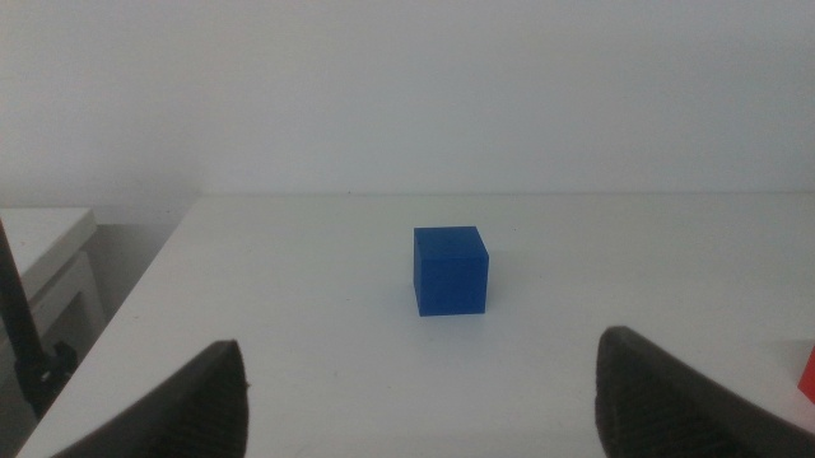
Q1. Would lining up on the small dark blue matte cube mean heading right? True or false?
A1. true

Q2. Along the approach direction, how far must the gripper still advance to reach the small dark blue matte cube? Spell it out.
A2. twenty-eight centimetres

